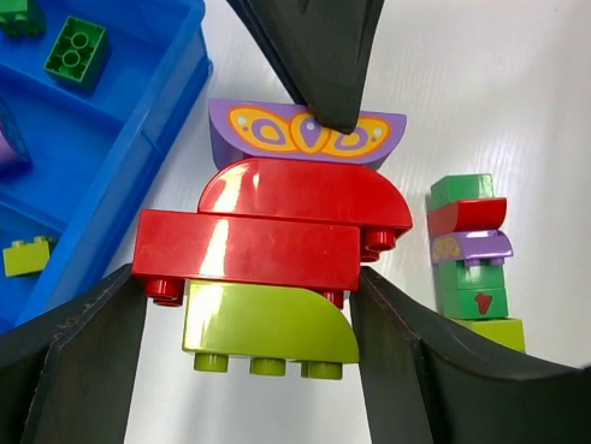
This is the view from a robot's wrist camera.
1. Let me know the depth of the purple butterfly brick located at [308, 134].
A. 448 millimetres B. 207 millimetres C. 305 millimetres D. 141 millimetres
D
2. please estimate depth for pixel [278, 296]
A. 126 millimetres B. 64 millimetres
A
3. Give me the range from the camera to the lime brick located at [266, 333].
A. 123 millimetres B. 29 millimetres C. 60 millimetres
A
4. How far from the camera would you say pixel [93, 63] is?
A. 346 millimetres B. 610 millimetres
A
